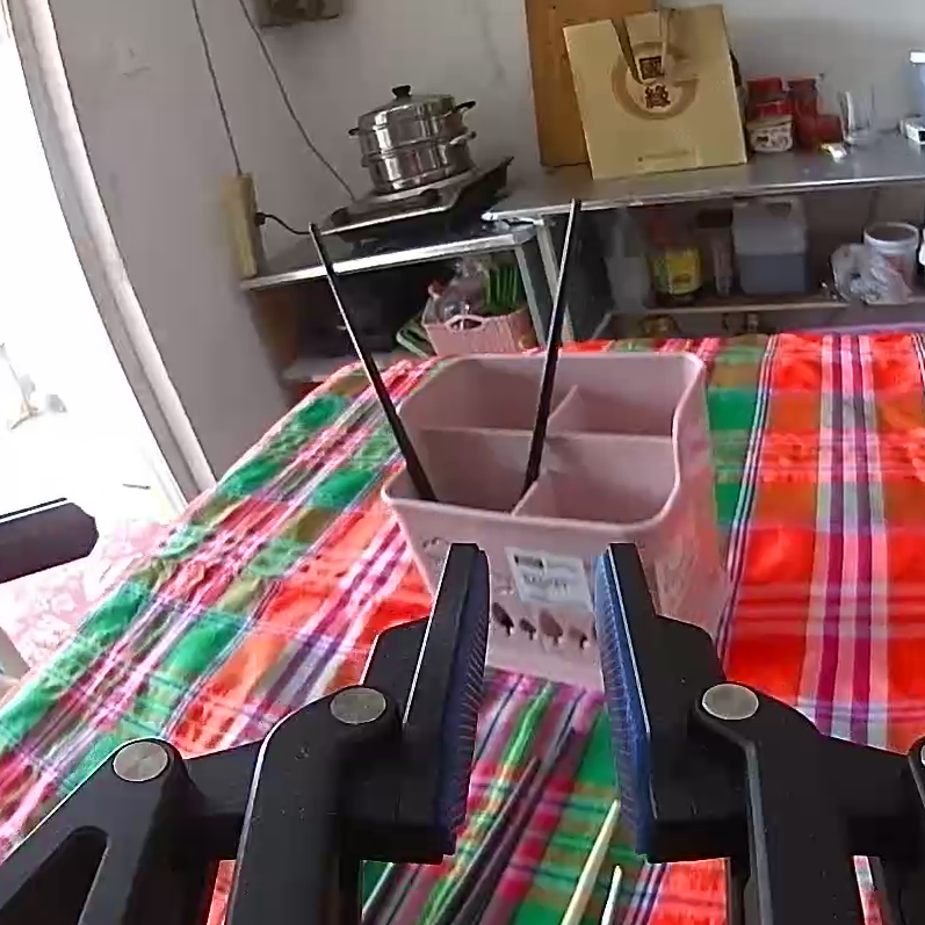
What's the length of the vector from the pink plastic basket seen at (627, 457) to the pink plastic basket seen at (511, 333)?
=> 1.094 m
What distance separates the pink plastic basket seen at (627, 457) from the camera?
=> 0.320 m
